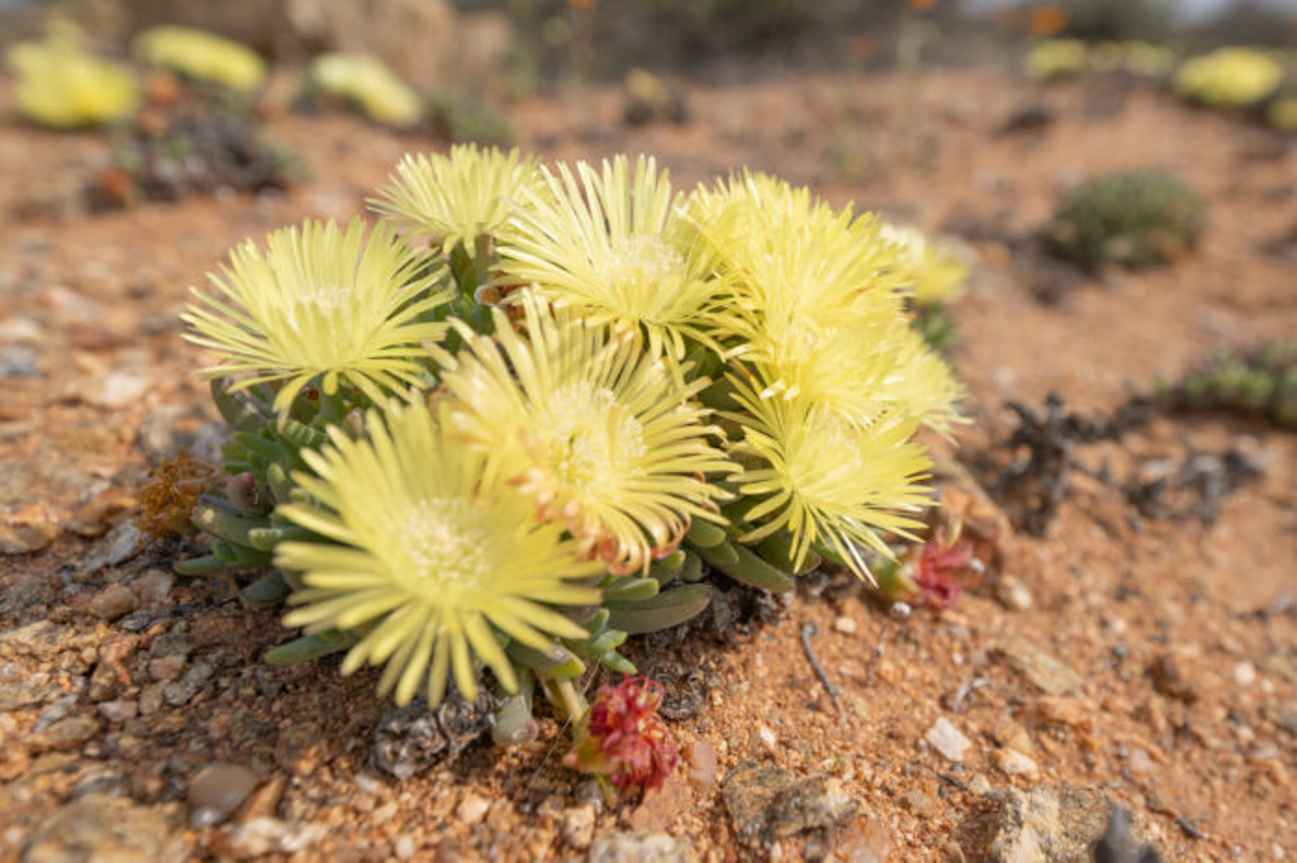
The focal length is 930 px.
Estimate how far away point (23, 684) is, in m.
0.161
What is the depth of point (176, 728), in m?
0.157
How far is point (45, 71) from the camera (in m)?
0.501
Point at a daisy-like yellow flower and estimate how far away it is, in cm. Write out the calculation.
Position in the image: (428, 560)
Endpoints: (299, 475), (580, 637)
Apparent span = sqrt((580 - 299)^2 + (637 - 475)^2) = 324 px
Real span: about 4.6 cm
Distance = focal length * real span / apparent span = 930 * 4.6 / 324 = 13.2 cm
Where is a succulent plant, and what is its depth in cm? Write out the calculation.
Position in the image: (558, 419)
Endpoints: (202, 497), (942, 363)
Apparent span = sqrt((942 - 202)^2 + (497 - 363)^2) = 752 px
Real span: about 12.5 cm
Distance = focal length * real span / apparent span = 930 * 12.5 / 752 = 15.5 cm
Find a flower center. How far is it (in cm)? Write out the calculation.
Position in the image: (591, 436)
Endpoints: (579, 384), (603, 484)
Apparent span = sqrt((603 - 579)^2 + (484 - 384)^2) = 103 px
Real span: about 1.6 cm
Distance = focal length * real span / apparent span = 930 * 1.6 / 103 = 14.4 cm
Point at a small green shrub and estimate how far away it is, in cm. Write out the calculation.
Position in the image: (1125, 221)
Endpoints: (1045, 232), (1203, 210)
Apparent span = sqrt((1203 - 1045)^2 + (232 - 210)^2) = 160 px
Real span: about 8.3 cm
Distance = focal length * real span / apparent span = 930 * 8.3 / 160 = 48.2 cm
